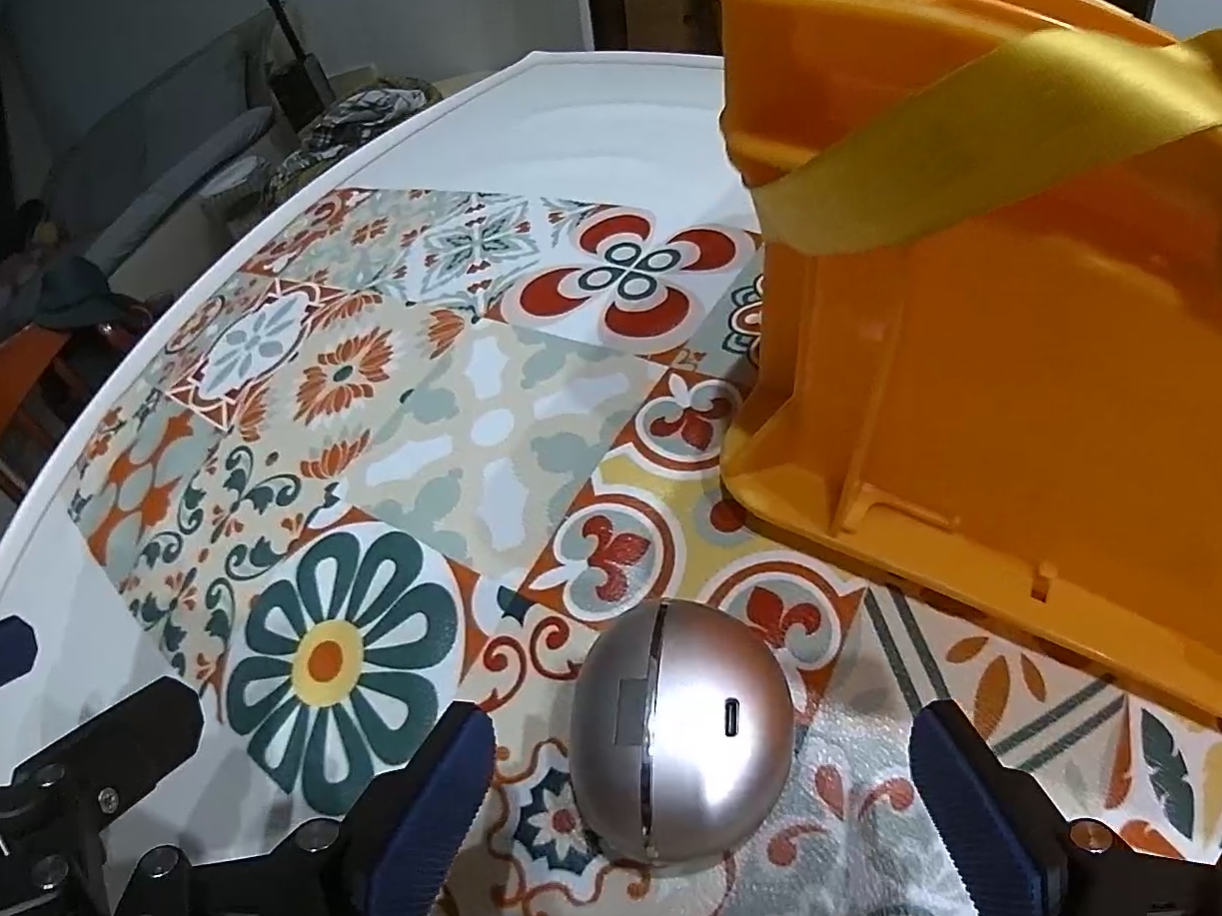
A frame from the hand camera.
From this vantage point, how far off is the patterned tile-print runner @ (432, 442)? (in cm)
21.0 cm
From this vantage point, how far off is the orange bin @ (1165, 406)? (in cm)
8.7 cm
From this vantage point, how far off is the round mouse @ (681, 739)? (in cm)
12.7 cm
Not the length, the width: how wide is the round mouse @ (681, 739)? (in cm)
5.0 cm
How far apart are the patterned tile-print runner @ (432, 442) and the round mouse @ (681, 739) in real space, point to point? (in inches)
5.8 in
